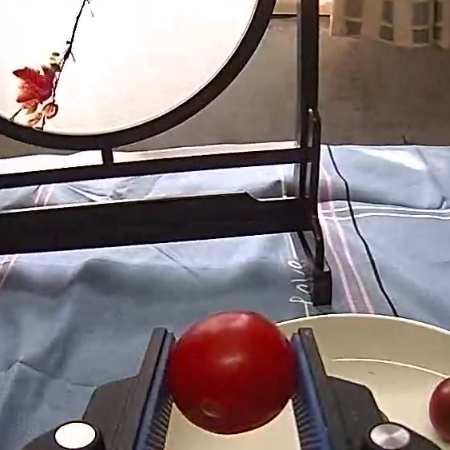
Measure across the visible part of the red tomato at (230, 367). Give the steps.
Actual span ≈ 2.8 cm
Endpoints: (218, 313), (245, 432)
Span in the image = √((245 - 218)² + (432 - 313)²) = 122 px
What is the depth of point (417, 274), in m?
0.421
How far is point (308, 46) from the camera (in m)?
0.367
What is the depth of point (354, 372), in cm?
31.2
